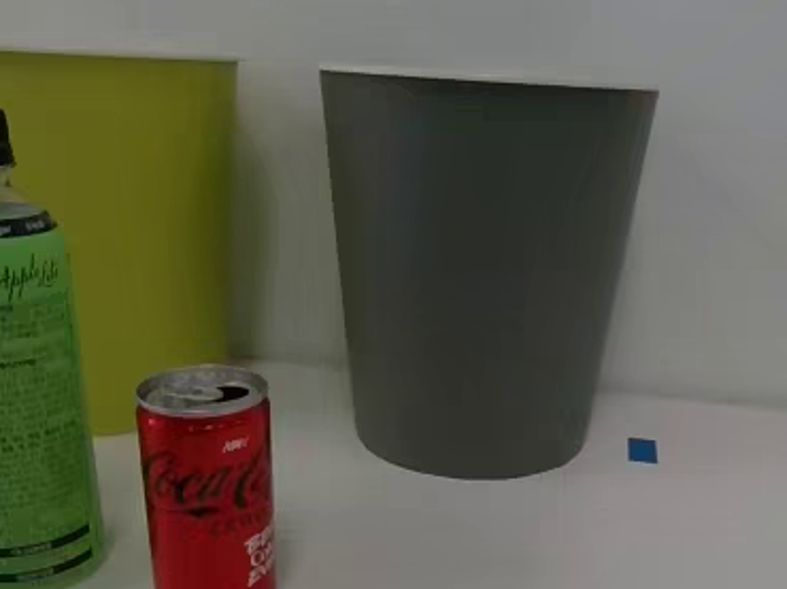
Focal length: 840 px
between the green-wrapped plastic bottle at pixel column 26, row 417 and the light green bin at pixel column 107, row 226 which is further from camera The light green bin
between the gray bin at pixel column 488, row 275 and the small red can at pixel column 211, row 502 which is further from camera The gray bin
Please work out how wide the gray bin at pixel column 488, row 275 is. Give it in millimetres. Approx. 171 millimetres
